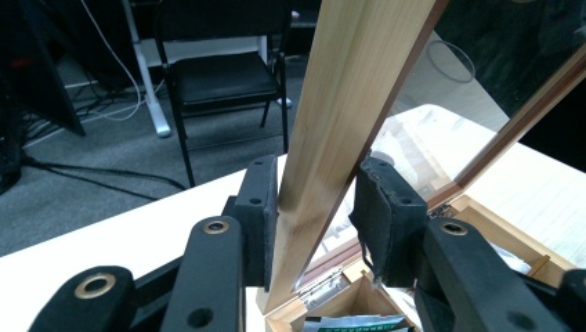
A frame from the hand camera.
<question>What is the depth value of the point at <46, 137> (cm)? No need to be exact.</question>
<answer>roughly 153 cm</answer>
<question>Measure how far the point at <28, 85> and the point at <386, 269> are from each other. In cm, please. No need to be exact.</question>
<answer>roughly 181 cm</answer>
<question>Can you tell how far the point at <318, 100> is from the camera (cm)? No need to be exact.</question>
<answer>roughly 8 cm</answer>
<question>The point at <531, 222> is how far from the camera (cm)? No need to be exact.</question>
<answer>roughly 37 cm</answer>
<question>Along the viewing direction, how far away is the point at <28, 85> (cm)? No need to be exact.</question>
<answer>roughly 135 cm</answer>
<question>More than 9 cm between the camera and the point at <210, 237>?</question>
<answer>no</answer>
